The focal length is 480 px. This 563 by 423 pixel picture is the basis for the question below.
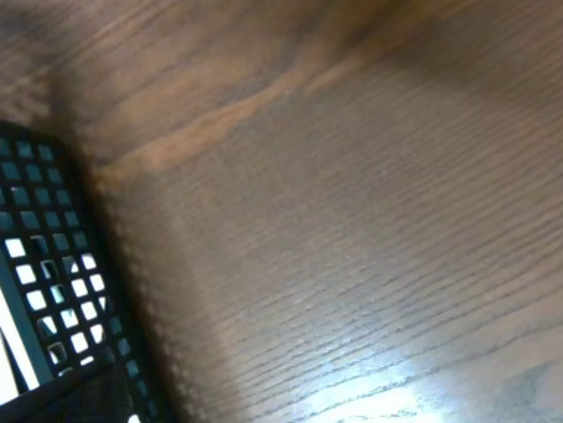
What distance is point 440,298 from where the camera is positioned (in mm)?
236

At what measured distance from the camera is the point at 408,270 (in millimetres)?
240

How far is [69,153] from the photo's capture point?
0.949 feet

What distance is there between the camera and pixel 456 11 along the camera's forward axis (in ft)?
0.748

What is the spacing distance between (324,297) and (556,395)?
12.9 cm

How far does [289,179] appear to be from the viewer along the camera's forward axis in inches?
10.05

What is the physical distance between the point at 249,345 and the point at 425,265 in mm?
106

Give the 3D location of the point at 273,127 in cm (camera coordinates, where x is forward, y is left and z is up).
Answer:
(25.6, 0.3, 4.4)

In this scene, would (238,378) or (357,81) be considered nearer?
(357,81)

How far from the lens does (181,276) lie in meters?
0.275

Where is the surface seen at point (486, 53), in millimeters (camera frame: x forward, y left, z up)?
(225, -101, 78)

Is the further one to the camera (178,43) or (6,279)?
(178,43)

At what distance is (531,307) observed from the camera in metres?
0.224

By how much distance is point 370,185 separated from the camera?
0.243 m

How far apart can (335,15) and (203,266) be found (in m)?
0.151

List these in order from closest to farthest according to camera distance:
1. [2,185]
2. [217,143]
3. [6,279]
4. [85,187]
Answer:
[6,279]
[2,185]
[217,143]
[85,187]

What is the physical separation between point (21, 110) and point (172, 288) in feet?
0.444

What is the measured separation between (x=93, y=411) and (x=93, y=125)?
8.79 inches

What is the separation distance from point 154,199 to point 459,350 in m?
0.184

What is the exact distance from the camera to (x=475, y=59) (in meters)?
0.226

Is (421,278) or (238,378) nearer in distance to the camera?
(421,278)

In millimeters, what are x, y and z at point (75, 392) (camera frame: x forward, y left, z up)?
(86, 35, -31)

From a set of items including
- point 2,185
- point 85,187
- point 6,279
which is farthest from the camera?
point 85,187
